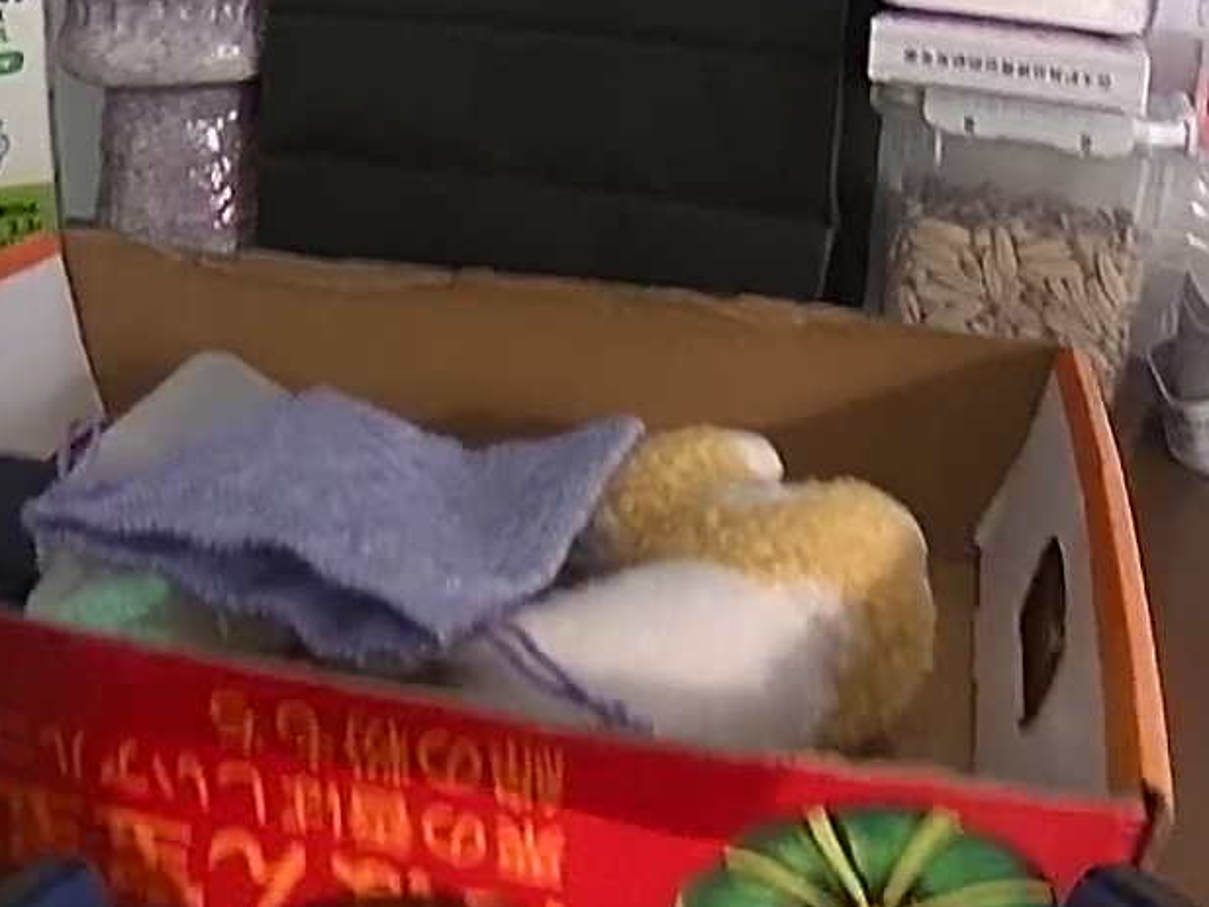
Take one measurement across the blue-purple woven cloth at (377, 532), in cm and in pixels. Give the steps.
Physical size: about 10.9 cm
Edge pixels: (38, 499), (568, 551)
Size in the image = sqrt((568 - 38)^2 + (551 - 499)^2) = 533 px
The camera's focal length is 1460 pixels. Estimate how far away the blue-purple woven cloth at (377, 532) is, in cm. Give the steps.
Depth = focal length * physical size / size in the image = 1460 * 10.9 / 533 = 29.9 cm
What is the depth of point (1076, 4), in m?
0.465
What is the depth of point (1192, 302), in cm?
51.2
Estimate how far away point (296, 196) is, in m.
0.624
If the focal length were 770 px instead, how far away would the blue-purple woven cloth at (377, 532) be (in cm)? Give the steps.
Depth = focal length * physical size / size in the image = 770 * 10.9 / 533 = 15.7 cm
